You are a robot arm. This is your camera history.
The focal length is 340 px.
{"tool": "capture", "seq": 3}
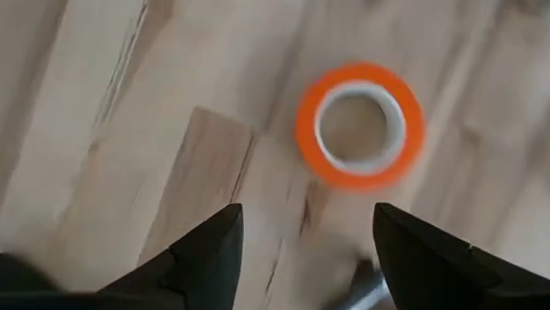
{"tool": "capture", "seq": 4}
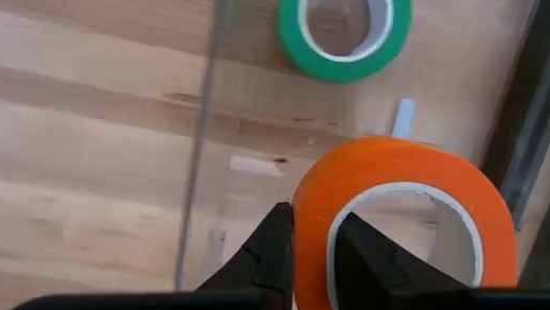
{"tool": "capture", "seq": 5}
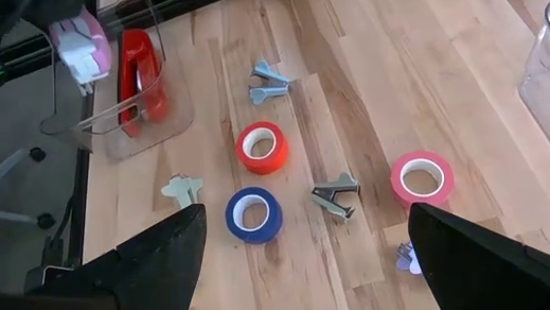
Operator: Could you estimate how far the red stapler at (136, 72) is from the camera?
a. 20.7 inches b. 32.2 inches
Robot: a.
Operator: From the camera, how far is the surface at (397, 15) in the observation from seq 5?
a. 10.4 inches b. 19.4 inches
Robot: b.
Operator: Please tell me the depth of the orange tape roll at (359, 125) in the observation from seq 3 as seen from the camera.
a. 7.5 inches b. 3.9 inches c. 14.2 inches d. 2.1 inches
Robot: a.
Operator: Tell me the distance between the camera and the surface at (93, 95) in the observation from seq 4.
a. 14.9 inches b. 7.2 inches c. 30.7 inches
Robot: b.
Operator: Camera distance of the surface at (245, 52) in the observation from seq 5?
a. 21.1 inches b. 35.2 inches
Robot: a.
